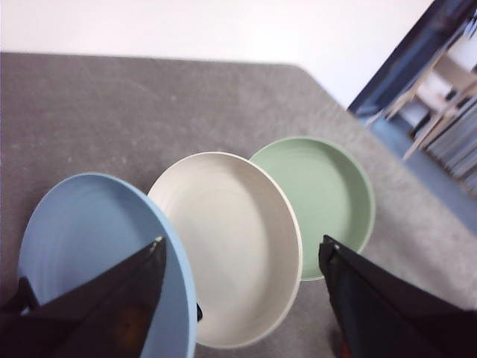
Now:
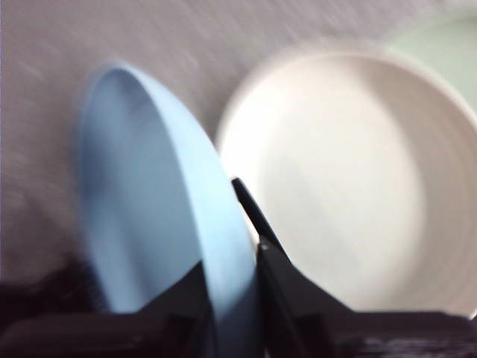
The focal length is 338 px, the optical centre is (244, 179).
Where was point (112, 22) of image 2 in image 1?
[61, 129]
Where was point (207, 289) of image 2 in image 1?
on the gripper
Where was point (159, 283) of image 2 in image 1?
hidden
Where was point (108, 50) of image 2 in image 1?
[55, 147]
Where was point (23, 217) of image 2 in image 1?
out of view
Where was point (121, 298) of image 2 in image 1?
hidden
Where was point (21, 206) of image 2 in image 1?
out of view
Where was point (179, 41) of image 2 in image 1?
[113, 145]
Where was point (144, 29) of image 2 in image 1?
[86, 135]
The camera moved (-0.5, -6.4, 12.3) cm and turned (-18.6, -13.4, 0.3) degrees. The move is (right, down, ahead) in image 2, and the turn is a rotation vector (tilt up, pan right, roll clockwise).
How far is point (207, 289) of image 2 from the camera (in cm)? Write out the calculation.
In image 1: it moves with the camera, so can't triangulate
Depth by eye ≈ 9.0 cm
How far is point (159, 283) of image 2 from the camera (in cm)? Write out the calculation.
In image 1: hidden, so can't triangulate
Depth by eye ≈ 20.2 cm
